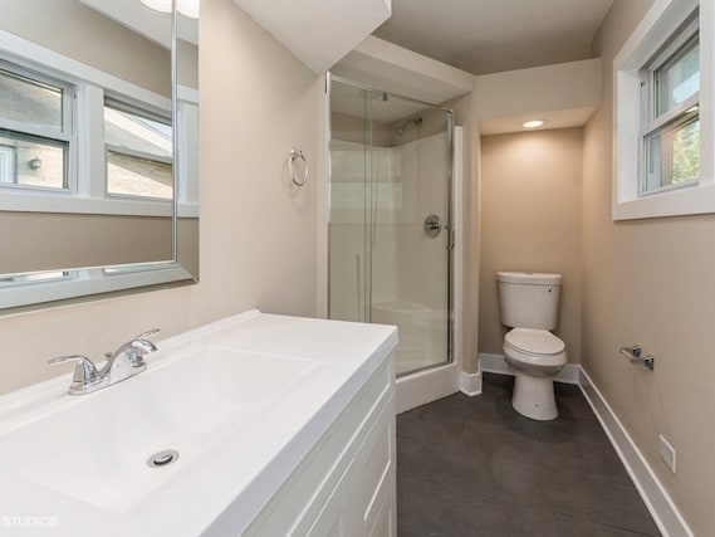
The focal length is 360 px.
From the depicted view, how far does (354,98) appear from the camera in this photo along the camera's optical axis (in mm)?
2240

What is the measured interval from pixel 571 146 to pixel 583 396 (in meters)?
1.82

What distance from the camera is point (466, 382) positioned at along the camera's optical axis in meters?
2.61

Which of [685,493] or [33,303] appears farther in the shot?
[685,493]

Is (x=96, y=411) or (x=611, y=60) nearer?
(x=96, y=411)

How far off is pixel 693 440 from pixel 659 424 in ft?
0.86

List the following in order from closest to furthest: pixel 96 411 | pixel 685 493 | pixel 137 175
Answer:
1. pixel 96 411
2. pixel 137 175
3. pixel 685 493

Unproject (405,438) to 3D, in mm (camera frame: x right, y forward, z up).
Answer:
(267, 2034, -956)

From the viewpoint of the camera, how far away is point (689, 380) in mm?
1284

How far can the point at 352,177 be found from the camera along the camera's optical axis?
243 centimetres

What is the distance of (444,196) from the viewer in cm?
264

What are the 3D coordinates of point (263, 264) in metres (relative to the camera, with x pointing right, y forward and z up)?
(-0.39, 1.48, 0.02)

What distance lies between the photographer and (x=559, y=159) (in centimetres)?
276

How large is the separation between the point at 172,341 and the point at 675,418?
1793 mm

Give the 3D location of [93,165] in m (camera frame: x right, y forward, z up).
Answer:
(-0.62, 0.83, 0.24)

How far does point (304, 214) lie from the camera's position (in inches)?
71.7

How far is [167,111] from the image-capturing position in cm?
103

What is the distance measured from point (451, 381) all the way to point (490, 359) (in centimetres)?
59

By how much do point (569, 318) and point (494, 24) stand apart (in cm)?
214

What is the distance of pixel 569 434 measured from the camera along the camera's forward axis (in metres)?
2.09

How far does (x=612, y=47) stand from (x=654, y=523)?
7.70 feet

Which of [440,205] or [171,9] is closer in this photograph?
[171,9]

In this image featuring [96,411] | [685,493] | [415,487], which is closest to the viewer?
[96,411]
